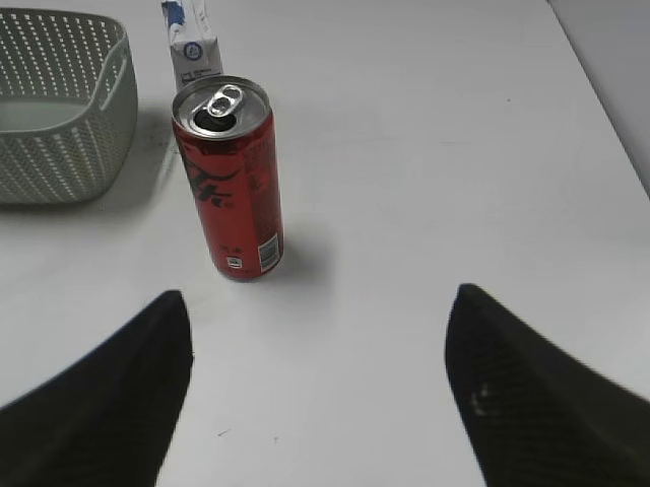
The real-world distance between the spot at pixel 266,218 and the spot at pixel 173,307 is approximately 22 cm.
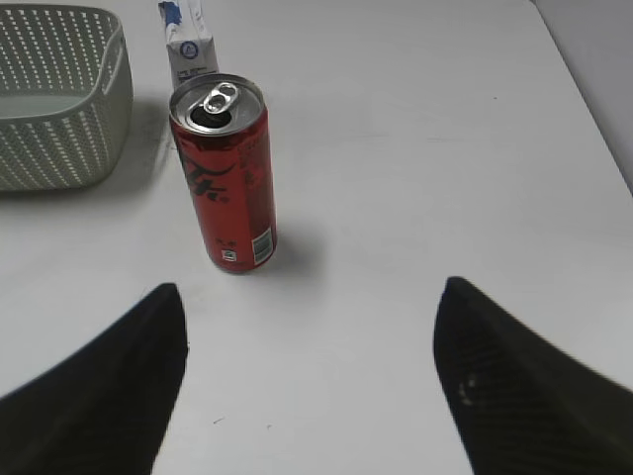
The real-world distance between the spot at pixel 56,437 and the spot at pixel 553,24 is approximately 67 cm.
